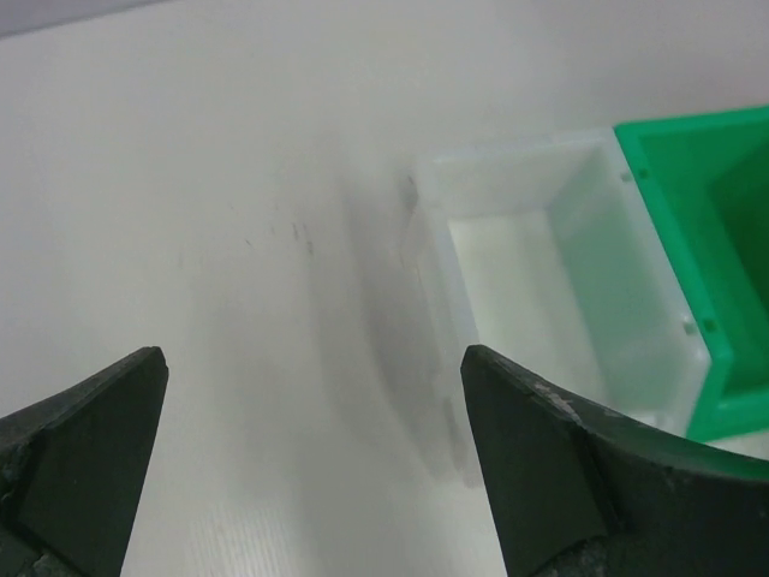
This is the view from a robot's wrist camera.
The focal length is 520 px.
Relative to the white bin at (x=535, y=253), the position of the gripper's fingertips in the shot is lower.
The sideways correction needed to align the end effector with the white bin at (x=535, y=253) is 15.0 cm right.
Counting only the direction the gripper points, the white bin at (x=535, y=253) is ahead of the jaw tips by 16.3 cm.
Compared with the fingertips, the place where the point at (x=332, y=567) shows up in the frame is lower.
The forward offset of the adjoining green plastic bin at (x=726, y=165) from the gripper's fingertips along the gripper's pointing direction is 19.9 cm.
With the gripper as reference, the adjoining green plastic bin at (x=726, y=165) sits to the right.
